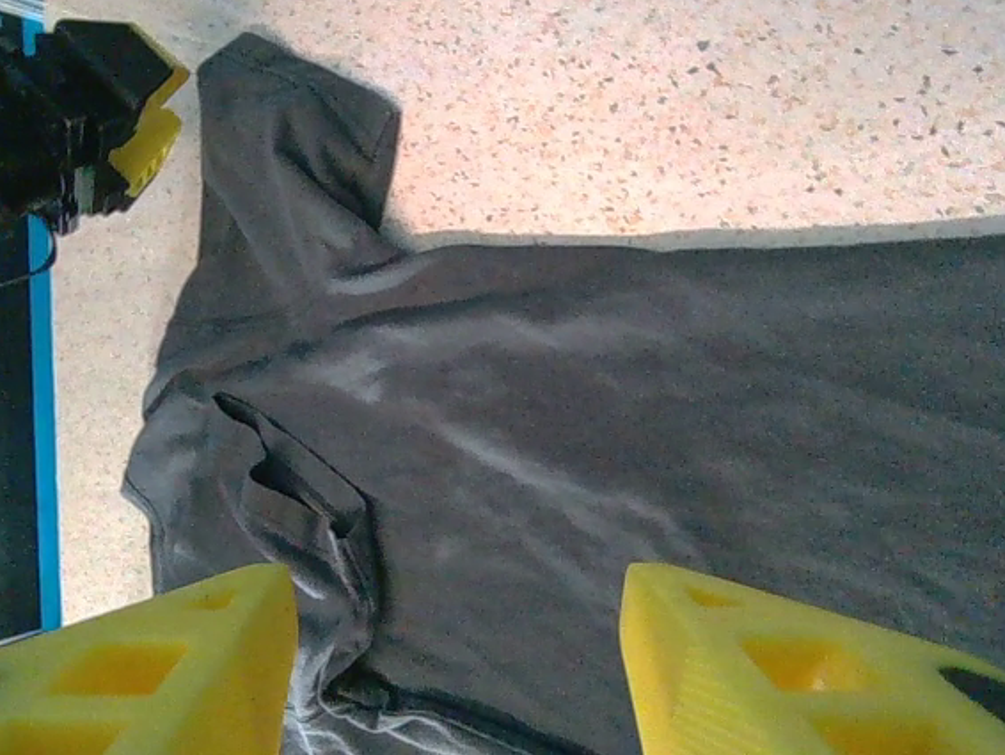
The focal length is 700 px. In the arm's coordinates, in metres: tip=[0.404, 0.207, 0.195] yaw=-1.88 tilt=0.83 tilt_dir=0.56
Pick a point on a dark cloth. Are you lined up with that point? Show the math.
Dark cloth: at (457, 434)
Where the gripper would land if it went straight down: (801, 454)
Error right in the picture ≈ -0.148 m
Error up in the picture ≈ -0.001 m
Picture right, in the arm's axes = (cos(yaw), sin(yaw)) = (cos(-1.88), sin(-1.88)) = (-0.304, -0.953)
Picture up, in the arm's axes = (-sin(yaw), cos(yaw)) = (0.953, -0.304)
Move = error right * picture right + error up * picture up = -0.148 * (-0.304, -0.953) + (-0.001) * (0.953, -0.304) = (0.044, 0.141) m
Target = tip + move = (0.404, 0.207) + (0.044, 0.141) = (0.448, 0.348) m
Length of the move = sqrt(0.044^2 + 0.141^2) = 0.148 m
Lined up (within 0.02 m)? 0.148 >= 0.02, so no
